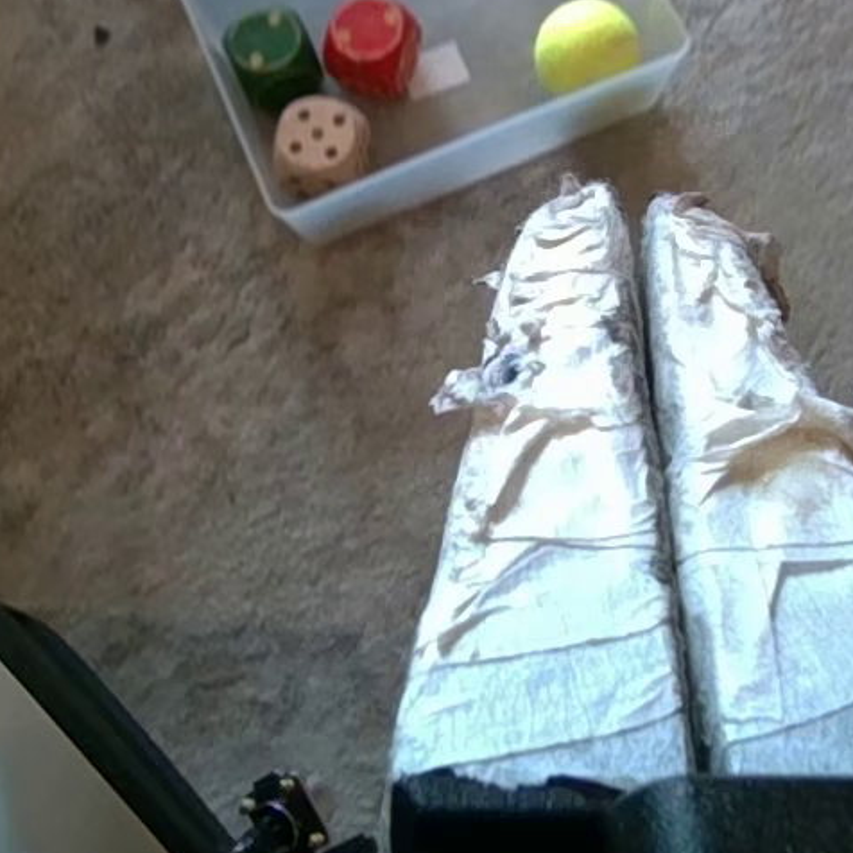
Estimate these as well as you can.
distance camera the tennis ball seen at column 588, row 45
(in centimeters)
70.8
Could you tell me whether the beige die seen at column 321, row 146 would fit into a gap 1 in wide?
No
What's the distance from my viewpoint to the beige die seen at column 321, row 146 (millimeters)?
689
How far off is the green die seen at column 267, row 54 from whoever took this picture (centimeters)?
70.5
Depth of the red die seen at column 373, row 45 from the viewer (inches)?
28.0
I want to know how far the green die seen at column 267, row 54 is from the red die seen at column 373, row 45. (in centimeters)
6.5
